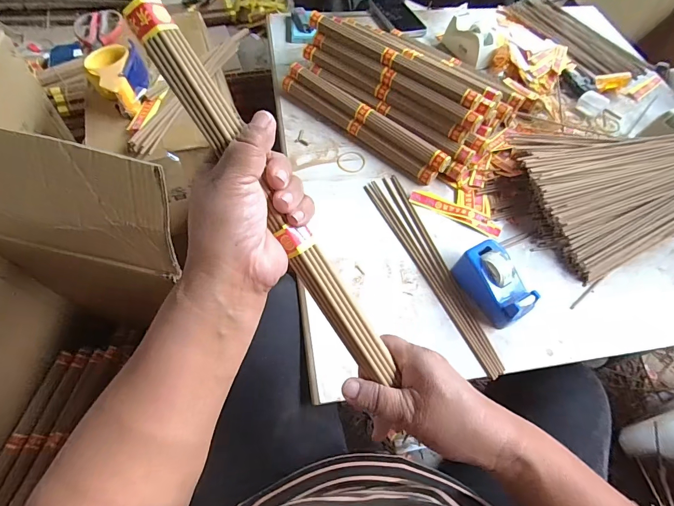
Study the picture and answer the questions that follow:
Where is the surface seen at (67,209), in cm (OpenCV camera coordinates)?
(-33.3, -5.3, 45.1)

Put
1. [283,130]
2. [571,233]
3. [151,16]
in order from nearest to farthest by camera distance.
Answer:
1. [151,16]
2. [571,233]
3. [283,130]

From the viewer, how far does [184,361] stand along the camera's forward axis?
219 millimetres

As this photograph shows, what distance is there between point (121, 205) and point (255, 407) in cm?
28.0

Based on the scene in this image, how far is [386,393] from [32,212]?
1.628ft

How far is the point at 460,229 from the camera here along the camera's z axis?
0.53 metres

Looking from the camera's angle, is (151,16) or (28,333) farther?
(28,333)

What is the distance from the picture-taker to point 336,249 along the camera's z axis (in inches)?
19.77

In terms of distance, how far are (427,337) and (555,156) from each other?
0.33 metres

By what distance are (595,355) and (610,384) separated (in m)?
0.53

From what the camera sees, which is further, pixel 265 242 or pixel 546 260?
pixel 546 260

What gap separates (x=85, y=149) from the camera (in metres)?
0.41

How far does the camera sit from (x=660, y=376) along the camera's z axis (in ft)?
2.83

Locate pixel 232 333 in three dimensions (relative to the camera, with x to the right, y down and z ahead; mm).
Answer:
(-66, 51, 230)

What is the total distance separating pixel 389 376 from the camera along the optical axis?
0.26 metres

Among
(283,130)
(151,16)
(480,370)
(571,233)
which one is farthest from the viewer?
(283,130)

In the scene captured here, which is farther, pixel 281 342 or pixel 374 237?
pixel 374 237

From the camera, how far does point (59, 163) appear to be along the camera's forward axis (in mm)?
412

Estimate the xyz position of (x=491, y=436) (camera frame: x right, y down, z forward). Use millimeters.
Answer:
(99, 118, 234)

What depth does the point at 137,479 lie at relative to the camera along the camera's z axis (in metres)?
0.21

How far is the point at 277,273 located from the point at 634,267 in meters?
0.53

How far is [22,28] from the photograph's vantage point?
4.371 feet

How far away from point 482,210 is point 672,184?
0.841 feet
